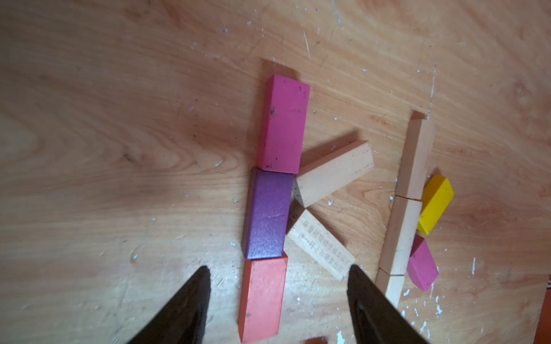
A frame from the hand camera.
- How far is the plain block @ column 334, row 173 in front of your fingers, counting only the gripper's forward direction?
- 0.074 meters
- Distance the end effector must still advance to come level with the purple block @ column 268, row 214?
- 0.046 meters
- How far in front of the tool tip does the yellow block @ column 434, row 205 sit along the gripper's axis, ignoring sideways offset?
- 0.111 meters
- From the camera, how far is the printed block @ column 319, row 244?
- 0.156 meters
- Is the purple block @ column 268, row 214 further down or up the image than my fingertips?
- up
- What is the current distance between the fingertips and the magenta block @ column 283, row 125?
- 0.086 meters
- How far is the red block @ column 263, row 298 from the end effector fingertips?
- 0.064 meters
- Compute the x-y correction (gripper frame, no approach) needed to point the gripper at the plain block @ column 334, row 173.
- right 0.045 meters / up 0.013 meters
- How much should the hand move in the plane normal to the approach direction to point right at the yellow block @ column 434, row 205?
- right 0.174 meters / down 0.046 meters
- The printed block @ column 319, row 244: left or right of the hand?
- right
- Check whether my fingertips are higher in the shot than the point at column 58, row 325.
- yes
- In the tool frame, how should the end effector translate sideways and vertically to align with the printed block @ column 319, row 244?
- right 0.033 meters / down 0.035 meters
